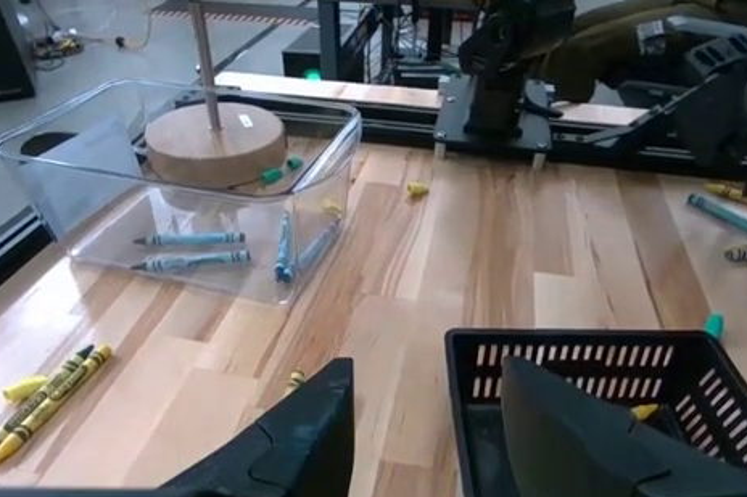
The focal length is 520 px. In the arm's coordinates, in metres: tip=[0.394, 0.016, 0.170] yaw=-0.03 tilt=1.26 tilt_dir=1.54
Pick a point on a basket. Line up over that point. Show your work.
Basket: pixel (625, 353)
Where the gripper would land: below the picture
Gap right in the picture ≈ 0.132 m
Gap up in the picture ≈ 0.146 m
Picture right, in the arm's axes = (cos(yaw), sin(yaw)) = (cos(-0.03), sin(-0.03)) = (1.000, -0.030)
Picture up, in the arm's axes = (-sin(yaw), cos(yaw)) = (0.030, 1.000)
Move = gap right × picture right + gap up × picture up = 0.132 × (1.000, -0.030) + 0.146 × (0.030, 1.000) = (0.136, 0.142) m
New position = tip + move = (0.394, 0.016) + (0.136, 0.142) = (0.530, 0.158) m
Length of the move = √(0.136² + 0.142²) = 0.197 m
Already lined up (within 0.02 m)? 0.197 ≥ 0.02, so no
